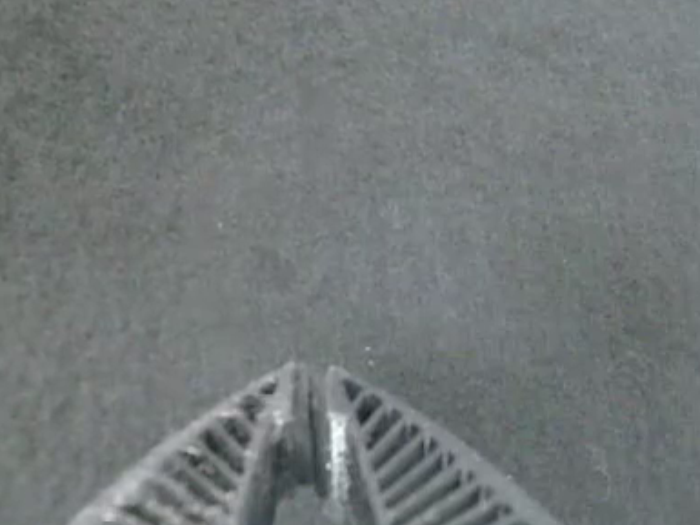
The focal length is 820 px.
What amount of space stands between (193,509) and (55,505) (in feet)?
0.173

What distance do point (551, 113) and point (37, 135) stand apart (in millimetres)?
108

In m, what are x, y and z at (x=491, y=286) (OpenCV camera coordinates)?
(0.029, 0.005, 0.166)

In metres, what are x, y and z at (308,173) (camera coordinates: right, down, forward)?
(-0.009, -0.018, 0.169)

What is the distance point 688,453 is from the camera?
15.9cm

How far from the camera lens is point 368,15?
0.608 ft

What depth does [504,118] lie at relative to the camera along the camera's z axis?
0.181m

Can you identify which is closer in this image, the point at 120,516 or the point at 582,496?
the point at 120,516

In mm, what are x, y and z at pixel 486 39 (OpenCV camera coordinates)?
(31, -51, 188)

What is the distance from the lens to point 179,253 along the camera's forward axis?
0.158 meters

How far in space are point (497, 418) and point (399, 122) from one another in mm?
66

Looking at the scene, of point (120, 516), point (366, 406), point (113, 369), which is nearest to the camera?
point (120, 516)

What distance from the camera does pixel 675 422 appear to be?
16.1cm

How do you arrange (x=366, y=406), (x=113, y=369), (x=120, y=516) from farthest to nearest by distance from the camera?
(x=113, y=369)
(x=366, y=406)
(x=120, y=516)

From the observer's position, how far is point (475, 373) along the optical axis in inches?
6.26

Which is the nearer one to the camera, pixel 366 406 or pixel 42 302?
pixel 366 406

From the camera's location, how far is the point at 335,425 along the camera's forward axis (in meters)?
0.118

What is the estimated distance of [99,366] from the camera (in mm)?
148

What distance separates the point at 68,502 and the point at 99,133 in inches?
2.76

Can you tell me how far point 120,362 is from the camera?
0.149 m

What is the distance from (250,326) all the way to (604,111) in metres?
0.094

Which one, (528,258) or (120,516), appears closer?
(120,516)

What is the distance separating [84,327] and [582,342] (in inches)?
3.77
